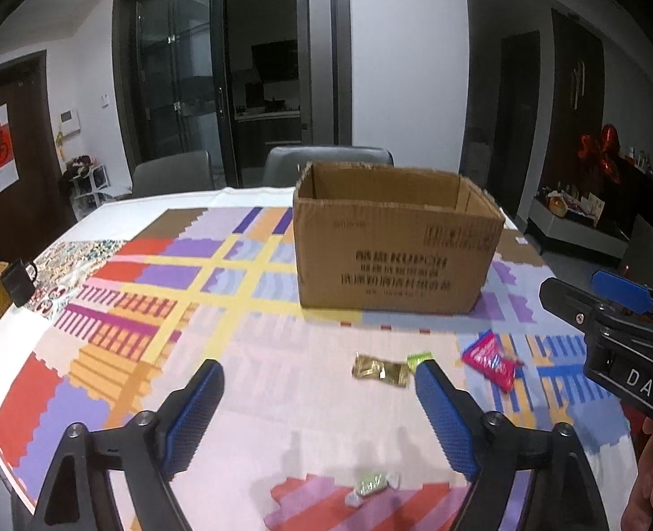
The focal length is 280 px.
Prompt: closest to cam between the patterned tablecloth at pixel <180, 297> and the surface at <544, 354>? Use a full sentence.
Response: Of the patterned tablecloth at pixel <180, 297> and the surface at <544, 354>, the shallower in depth is the surface at <544, 354>.

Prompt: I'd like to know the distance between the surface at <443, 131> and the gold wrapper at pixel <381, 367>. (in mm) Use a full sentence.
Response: The vector from the surface at <443, 131> to the gold wrapper at pixel <381, 367> has a length of 1357 mm.

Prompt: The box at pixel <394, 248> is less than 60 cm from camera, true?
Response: Yes.

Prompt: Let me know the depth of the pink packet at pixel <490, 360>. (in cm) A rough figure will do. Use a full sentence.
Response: Looking through the camera, the pink packet at pixel <490, 360> is about 25 cm away.

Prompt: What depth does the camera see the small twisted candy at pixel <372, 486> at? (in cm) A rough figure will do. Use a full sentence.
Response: The estimated depth of the small twisted candy at pixel <372, 486> from the camera is 17 cm.

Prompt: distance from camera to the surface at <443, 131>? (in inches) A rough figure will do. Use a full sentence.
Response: The camera sees the surface at <443, 131> at a depth of 48 in.

